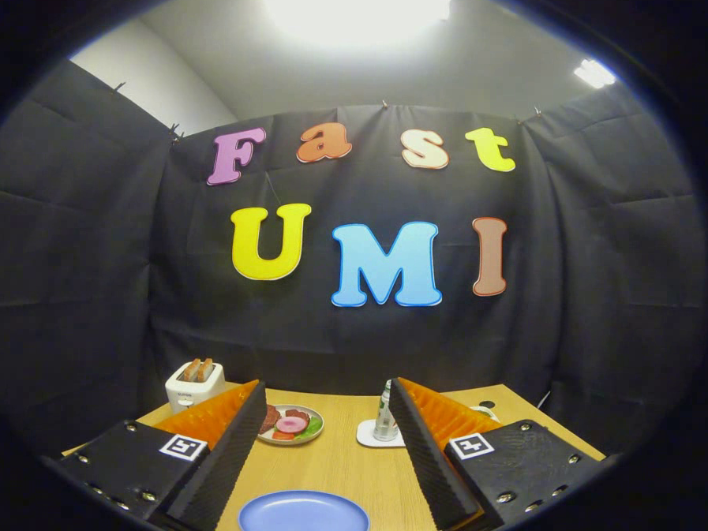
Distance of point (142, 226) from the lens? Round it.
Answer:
around 0.83 m
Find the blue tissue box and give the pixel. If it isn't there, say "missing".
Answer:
missing
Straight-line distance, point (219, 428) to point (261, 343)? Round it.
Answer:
around 0.79 m
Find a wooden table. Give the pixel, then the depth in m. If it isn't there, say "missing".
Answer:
(342, 461), 0.39 m
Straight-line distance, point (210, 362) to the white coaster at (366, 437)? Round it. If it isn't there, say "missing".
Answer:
around 0.46 m
